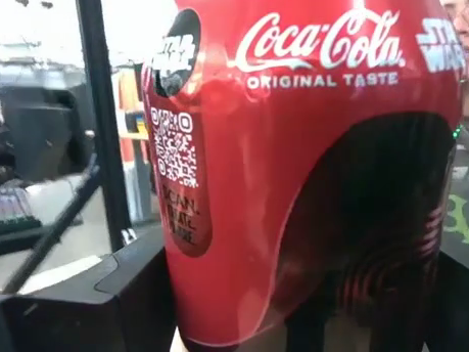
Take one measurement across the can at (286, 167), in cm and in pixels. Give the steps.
Actual size ≈ 6.3 cm
Edges: (153, 167), (450, 167)
Size in pixels = 450 - 153 = 297 px
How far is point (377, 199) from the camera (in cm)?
6.4
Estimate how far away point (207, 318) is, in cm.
7.7
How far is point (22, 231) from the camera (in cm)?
77.4
